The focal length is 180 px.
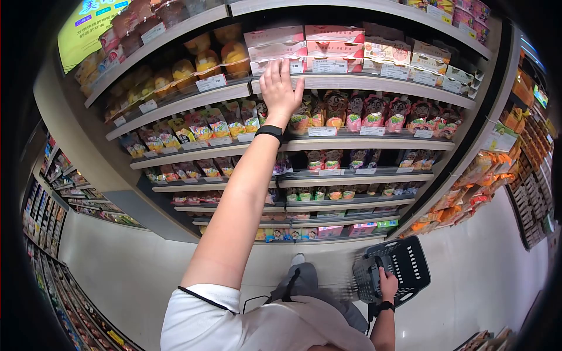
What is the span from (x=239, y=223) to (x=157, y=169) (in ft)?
2.797

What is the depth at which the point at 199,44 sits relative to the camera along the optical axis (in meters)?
0.340

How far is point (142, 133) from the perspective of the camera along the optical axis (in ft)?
1.856

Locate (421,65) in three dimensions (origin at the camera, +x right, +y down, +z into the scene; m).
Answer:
(0.384, -0.337, 0.344)

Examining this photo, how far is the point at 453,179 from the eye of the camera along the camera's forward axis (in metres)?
0.618

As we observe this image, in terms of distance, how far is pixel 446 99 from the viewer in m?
0.377

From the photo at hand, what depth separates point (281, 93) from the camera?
0.400m

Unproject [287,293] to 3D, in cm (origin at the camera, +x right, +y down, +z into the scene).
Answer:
(-1.2, 33.8, 45.7)

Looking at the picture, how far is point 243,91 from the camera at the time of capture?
42.8cm

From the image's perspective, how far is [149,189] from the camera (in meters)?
0.815

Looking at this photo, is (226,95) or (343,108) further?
(343,108)

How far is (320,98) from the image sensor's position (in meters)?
0.524

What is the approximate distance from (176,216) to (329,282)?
49.54 inches

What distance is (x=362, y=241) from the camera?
1407 mm

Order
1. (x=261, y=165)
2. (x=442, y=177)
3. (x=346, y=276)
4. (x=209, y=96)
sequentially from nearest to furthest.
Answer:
1. (x=261, y=165)
2. (x=209, y=96)
3. (x=442, y=177)
4. (x=346, y=276)

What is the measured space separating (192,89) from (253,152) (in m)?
0.331

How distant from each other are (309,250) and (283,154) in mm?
962

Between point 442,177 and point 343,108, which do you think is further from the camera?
point 442,177

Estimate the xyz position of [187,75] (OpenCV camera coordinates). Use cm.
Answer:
(-31.4, -31.2, 40.7)

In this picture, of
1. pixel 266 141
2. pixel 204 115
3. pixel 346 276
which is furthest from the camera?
pixel 346 276

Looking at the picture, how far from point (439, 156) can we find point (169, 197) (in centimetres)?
153.6

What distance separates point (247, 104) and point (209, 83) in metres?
0.140

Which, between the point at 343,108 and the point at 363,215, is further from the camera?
the point at 363,215
